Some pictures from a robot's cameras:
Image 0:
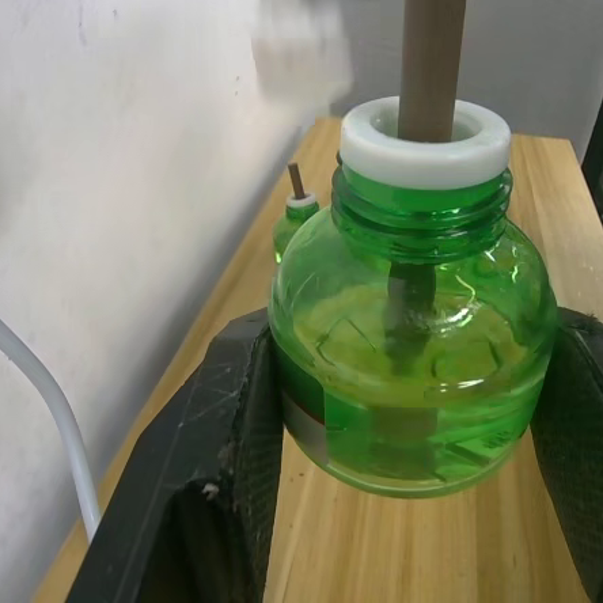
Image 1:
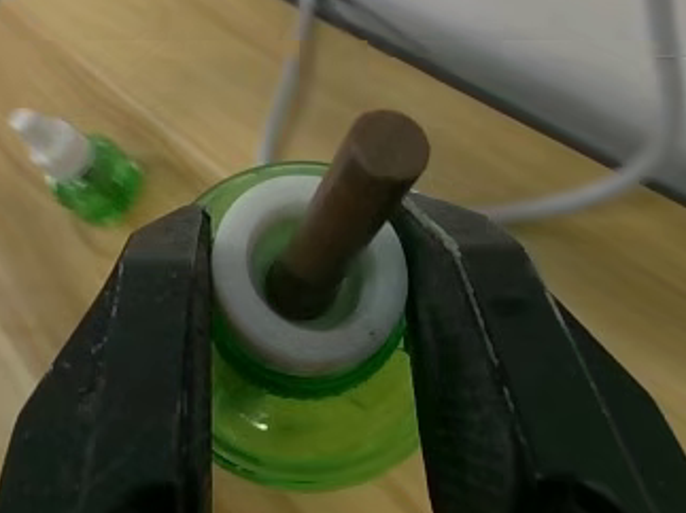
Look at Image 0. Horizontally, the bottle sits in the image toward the right.
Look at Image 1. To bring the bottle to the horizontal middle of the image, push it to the right.
